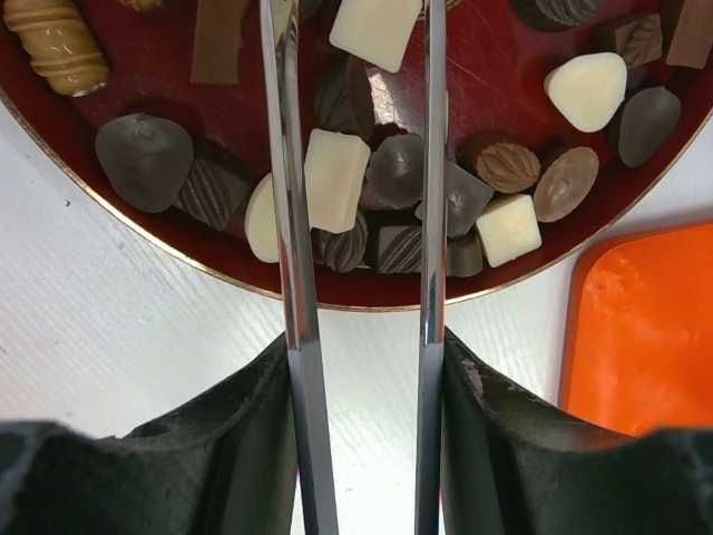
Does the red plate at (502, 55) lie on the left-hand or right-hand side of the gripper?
right
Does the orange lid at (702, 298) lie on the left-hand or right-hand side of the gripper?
right
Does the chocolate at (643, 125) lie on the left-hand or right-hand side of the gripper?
right
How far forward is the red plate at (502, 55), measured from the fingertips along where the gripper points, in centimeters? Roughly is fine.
11
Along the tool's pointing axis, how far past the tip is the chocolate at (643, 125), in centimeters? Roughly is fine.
10
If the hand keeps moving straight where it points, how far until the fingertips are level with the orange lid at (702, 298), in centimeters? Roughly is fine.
9
